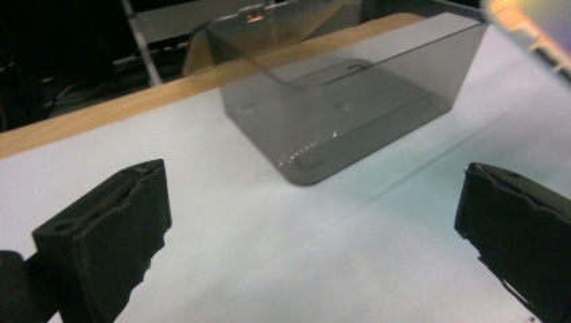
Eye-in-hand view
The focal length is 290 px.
(1) Can you see whether pixel (x=466, y=85) or pixel (x=459, y=38) is farther from the camera? Reply in plain English.
Solution: Measured from the camera, the farther of pixel (x=466, y=85) and pixel (x=459, y=38) is pixel (x=466, y=85).
(2) I want to know how far pixel (x=490, y=308) is from the camera. Reply in plain English.
Solution: The distance from the camera to pixel (x=490, y=308) comes out to 0.180 m.
(3) Is it more than 0.1 m from the camera to pixel (x=538, y=306)?
Solution: no
(4) If I'm looking through this camera, how far away is pixel (x=449, y=100)? Reply in plain English.
Solution: Relative to the camera, pixel (x=449, y=100) sits at a depth of 0.312 m.
(5) How do pixel (x=129, y=77) and pixel (x=164, y=292) compare, which is closer to the camera? Reply in plain English.
Solution: Measured from the camera, the closer of pixel (x=129, y=77) and pixel (x=164, y=292) is pixel (x=164, y=292).
(6) Distance, pixel (x=490, y=308) to pixel (x=129, y=77)? Reply in plain English.
Solution: Straight-line distance, pixel (x=490, y=308) to pixel (x=129, y=77): 2.038 m.
(7) Estimate the true distance between pixel (x=449, y=100) and pixel (x=466, y=85). Reply in plain English.
Solution: In the real scene, pixel (x=449, y=100) and pixel (x=466, y=85) are separated by 0.083 m, point to point.
